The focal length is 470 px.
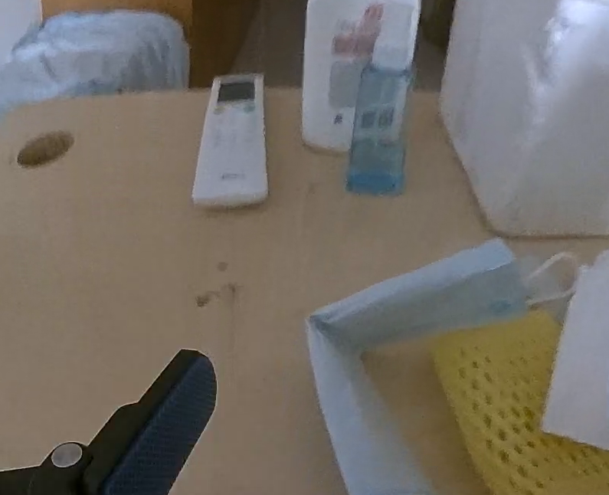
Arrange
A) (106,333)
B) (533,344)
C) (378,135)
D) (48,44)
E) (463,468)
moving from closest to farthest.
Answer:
1. (463,468)
2. (533,344)
3. (106,333)
4. (378,135)
5. (48,44)

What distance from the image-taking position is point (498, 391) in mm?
182

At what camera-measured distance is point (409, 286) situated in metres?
0.188

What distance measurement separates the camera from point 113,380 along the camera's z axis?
0.215m

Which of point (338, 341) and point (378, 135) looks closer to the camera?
point (338, 341)

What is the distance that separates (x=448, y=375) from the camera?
0.195 m

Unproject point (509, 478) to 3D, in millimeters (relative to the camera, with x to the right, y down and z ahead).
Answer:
(73, 91, 153)

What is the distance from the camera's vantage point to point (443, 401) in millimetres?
204

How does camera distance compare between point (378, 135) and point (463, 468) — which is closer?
point (463, 468)

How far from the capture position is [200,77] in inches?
64.63

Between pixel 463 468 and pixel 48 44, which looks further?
pixel 48 44

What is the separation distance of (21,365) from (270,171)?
217 mm

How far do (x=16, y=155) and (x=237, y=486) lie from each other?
35.1 cm

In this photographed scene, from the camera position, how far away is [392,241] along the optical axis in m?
0.286

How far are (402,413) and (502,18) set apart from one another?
9.29 inches

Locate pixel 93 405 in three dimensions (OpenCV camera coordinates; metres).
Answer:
(-0.106, 0.076, 0.204)

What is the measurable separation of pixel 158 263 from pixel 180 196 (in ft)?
0.213

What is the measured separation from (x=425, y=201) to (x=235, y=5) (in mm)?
2349

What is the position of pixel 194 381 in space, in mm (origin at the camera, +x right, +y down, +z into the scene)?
(-26, 31, 105)

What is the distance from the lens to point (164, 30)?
4.385ft

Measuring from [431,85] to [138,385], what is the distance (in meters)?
2.363

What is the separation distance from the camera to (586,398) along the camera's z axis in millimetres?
168

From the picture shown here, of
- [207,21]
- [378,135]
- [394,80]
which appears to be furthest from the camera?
[207,21]
